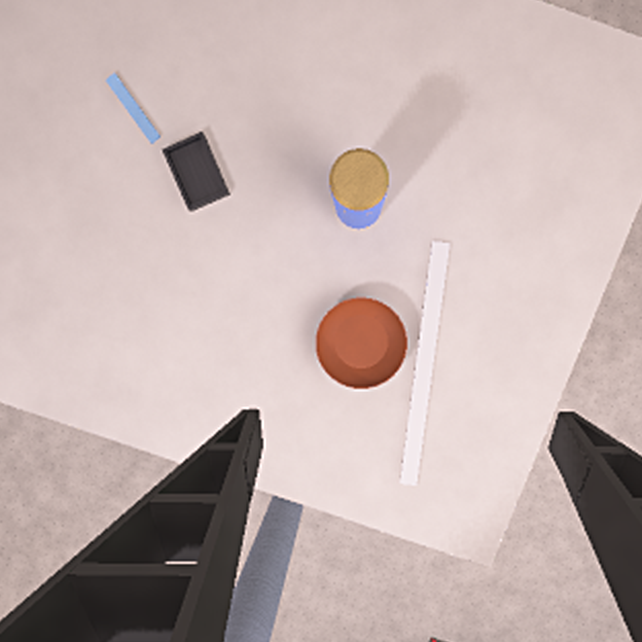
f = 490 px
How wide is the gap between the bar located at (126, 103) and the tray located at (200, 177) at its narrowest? ~0.016 m.
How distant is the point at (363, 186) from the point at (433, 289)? ~0.178 m.
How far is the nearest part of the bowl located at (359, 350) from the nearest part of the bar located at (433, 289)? ~0.023 m.
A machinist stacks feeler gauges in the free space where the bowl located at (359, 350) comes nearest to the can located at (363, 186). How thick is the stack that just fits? ~0.078 m.
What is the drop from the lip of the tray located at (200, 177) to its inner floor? ~0.008 m.
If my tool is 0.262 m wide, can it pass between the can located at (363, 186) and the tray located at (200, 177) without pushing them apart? Nope.
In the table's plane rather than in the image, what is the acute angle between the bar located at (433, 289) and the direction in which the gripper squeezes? ~84 degrees.
